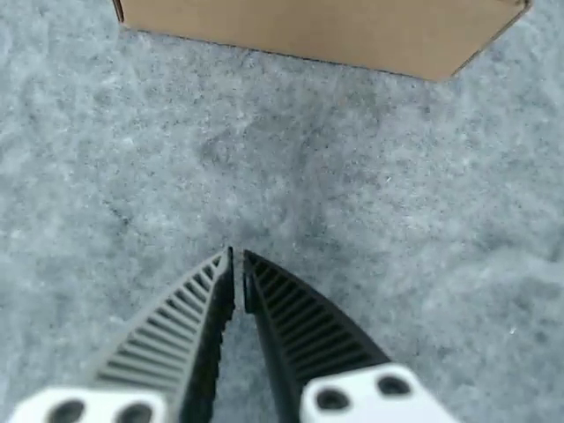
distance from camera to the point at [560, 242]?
approximately 7 in
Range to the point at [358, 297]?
approximately 7 in
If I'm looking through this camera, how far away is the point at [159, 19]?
approximately 7 in
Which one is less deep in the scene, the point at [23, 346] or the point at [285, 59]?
the point at [23, 346]
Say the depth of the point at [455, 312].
approximately 7 in
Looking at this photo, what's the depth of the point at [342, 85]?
approximately 8 in
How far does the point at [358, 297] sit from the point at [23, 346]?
approximately 5 in
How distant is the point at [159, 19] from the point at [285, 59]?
approximately 2 in
